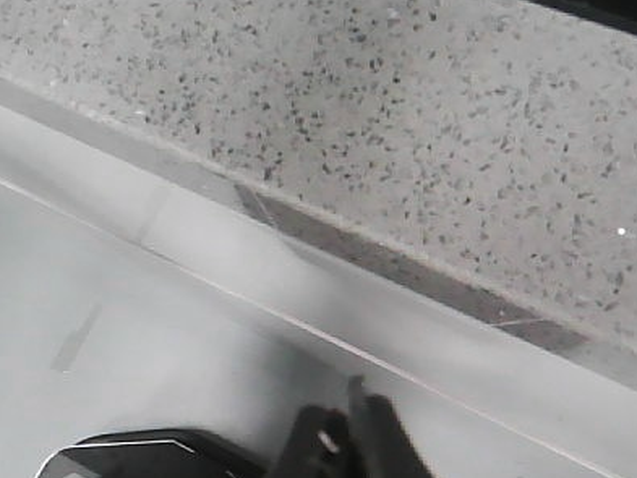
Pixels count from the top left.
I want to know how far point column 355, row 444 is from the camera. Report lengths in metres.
The depth is 0.098 metres.
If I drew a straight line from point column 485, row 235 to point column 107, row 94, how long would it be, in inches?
Around 4.9 inches.
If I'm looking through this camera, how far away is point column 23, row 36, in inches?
Approximately 10.5 inches.
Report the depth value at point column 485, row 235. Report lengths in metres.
It's about 0.218 metres away.
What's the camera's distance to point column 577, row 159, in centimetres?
Point column 577, row 159 sits about 22.0 centimetres away.
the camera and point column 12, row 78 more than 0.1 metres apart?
yep
